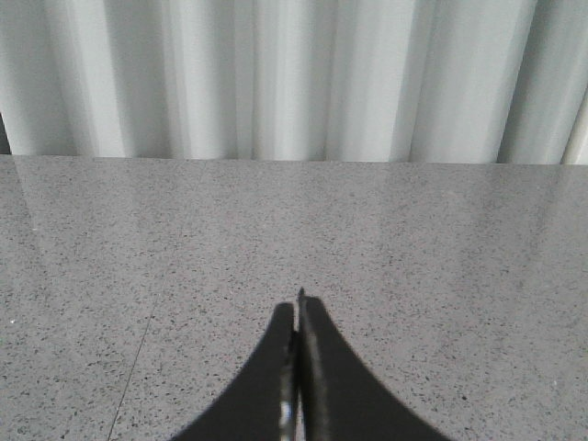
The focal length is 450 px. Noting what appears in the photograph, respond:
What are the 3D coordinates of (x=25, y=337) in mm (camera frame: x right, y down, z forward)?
(-208, 100, 357)

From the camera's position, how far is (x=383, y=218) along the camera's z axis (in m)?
0.54

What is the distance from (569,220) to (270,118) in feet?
1.35

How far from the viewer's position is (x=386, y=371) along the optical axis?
0.34 metres

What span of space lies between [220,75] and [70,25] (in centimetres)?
19.8

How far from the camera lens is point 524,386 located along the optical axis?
0.34 m

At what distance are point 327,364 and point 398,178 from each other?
1.913 feet

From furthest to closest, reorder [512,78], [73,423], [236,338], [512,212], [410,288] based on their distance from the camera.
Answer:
[512,78] → [512,212] → [410,288] → [236,338] → [73,423]

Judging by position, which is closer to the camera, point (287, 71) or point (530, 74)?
point (287, 71)

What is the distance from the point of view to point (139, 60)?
23.92 inches

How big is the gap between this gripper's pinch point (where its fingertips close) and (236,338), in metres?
0.26

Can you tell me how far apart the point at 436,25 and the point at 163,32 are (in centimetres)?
37.3

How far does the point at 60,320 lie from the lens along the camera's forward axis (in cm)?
37.4

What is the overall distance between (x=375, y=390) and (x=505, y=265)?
44.6cm

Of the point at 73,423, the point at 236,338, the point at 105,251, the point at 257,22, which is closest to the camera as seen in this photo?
the point at 73,423

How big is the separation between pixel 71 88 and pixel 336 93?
14.74 inches

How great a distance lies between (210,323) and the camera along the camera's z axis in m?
0.38

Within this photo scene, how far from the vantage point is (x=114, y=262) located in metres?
0.45

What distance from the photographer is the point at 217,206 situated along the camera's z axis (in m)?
0.55

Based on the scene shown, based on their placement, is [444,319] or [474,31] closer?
[444,319]

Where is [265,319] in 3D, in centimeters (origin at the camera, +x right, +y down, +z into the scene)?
(-2.1, 9.3, 38.4)

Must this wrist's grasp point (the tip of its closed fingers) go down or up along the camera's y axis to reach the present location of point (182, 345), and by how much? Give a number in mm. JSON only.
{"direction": "down", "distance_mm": 74}

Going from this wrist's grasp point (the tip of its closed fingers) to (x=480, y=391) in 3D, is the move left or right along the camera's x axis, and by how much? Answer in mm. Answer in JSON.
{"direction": "right", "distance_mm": 133}

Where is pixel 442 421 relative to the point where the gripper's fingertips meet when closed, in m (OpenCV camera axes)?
(0.099, 0.110, 0.191)

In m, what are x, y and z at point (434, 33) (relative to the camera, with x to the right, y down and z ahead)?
(0.200, -0.246, 0.637)

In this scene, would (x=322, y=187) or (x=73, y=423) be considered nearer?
(x=73, y=423)

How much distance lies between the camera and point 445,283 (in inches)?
17.24
